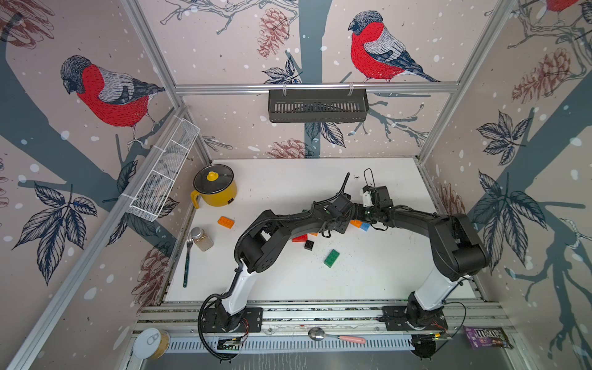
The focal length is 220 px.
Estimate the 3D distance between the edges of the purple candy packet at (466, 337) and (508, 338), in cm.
12.8
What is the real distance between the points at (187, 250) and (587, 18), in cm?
134.2
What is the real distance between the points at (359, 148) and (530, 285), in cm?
81.8
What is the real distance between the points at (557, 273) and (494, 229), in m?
0.211
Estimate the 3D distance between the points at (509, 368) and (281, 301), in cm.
72.8
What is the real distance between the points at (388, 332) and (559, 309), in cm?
44.7
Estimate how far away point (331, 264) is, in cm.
86.5
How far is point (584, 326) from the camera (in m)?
0.537
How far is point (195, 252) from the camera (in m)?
0.901
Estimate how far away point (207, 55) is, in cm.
86.7
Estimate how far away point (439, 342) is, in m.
0.708
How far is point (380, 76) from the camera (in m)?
0.934
